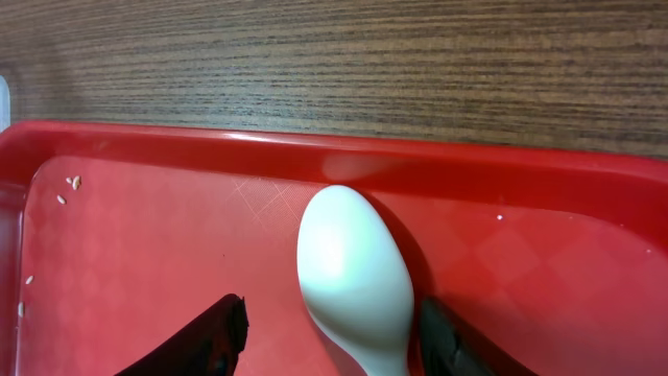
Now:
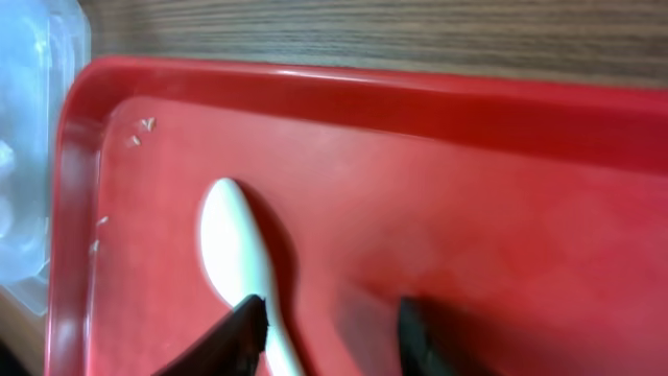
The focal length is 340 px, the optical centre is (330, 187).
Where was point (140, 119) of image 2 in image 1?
[64, 178]
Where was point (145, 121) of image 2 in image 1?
[70, 180]
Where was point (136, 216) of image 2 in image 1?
[65, 274]
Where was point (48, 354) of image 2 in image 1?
out of view
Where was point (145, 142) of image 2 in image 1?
[71, 200]
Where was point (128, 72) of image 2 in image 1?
[50, 136]
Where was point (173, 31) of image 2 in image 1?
[95, 94]
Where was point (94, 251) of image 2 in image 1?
[19, 314]
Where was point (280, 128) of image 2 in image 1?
[199, 181]
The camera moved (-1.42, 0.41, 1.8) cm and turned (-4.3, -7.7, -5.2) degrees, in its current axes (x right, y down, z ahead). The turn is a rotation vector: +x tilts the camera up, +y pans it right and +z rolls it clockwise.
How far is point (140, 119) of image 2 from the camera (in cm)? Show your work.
Same point in image 1: (64, 178)
Lens distortion: small
Corrected for the turn = (64, 178) rotated by (4.3, 7.7, 5.2) degrees = (132, 134)
Disparity in y = 134 - 119 = 15 px
Pixels from centre = 134 - 187 = -53 px
Depth = (focal length * move down - pixels from centre * move ahead) / disparity = (340 * 0.41 - (-53) * 1.8) / 15 = (139.4 - (-95.4)) / 15 = 234.8 / 15 = 15.7 cm
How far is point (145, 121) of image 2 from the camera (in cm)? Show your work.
Same point in image 1: (70, 180)
Lens distortion: small
Corrected for the turn = (70, 180) rotated by (4.3, 7.7, 5.2) degrees = (137, 136)
Disparity in y = 136 - 121 = 15 px
Pixels from centre = 136 - 187 = -51 px
Depth = (focal length * move down - pixels from centre * move ahead) / disparity = (340 * 0.41 - (-51) * 1.8) / 15 = (139.4 - (-91.8)) / 15 = 231.2 / 15 = 15.4 cm
